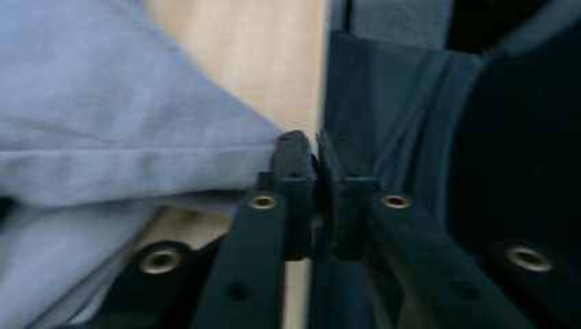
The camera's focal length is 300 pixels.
> Is the spot at pixel [78, 159] further away from the camera than the spot at pixel [247, 226]?
[1] Yes
[2] No
1
> Quick one: depth of the spot at pixel [165, 303]?
[1] 52 mm
[2] 27 mm
[3] 14 mm
1
> What depth does the camera see the spot at pixel [152, 174] at?
[1] 62 mm
[2] 110 mm
2
> Is the gap between the camera and the spot at pixel [152, 189] smaller than 60 mm?
[1] Yes
[2] No
2
> I need to know which of the spot at pixel [137, 263] and the spot at pixel [177, 19] is farther from the camera.
[1] the spot at pixel [137, 263]
[2] the spot at pixel [177, 19]
2
